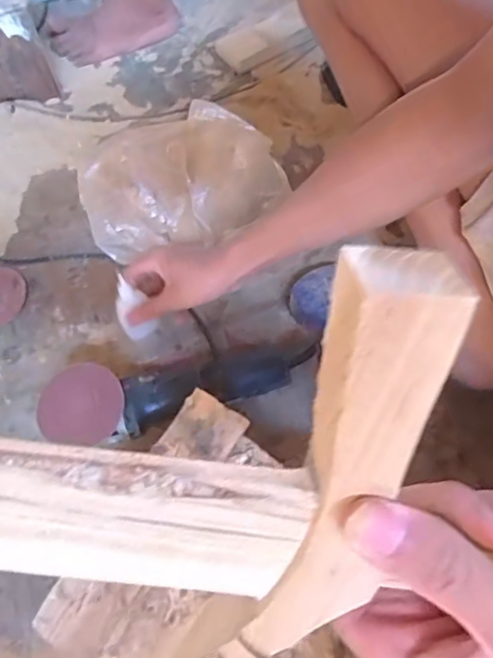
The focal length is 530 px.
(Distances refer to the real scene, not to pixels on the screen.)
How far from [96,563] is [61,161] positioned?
2.626 feet

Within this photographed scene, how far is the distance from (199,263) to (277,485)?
1.378 feet

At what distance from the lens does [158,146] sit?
760 mm

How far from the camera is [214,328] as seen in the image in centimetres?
75.1

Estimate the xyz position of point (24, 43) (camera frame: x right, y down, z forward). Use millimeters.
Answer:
(-355, -454, 784)

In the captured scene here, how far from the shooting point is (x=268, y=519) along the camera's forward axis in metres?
0.186

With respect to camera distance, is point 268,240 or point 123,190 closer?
point 268,240

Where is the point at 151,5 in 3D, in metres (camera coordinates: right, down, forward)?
(-0.178, -0.602, 0.919)

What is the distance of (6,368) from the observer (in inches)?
28.33

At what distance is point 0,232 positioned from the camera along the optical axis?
795 mm

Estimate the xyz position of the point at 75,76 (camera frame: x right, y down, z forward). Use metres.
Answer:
(-0.323, -0.475, 0.937)

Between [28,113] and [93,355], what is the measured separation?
484 mm

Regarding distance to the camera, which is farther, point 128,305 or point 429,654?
point 128,305

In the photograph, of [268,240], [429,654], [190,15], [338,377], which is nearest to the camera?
[338,377]

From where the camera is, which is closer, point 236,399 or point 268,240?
point 268,240

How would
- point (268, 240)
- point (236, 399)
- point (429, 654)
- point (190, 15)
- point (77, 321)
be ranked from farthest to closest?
point (190, 15), point (77, 321), point (236, 399), point (268, 240), point (429, 654)

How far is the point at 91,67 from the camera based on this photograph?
94.2 centimetres

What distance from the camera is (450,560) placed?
0.171m

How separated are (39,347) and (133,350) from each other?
13.3 cm

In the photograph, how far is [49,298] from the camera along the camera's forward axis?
76.0 centimetres

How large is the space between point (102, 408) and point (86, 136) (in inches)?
20.77

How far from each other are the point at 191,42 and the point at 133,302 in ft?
2.077

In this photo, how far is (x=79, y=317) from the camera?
0.755m
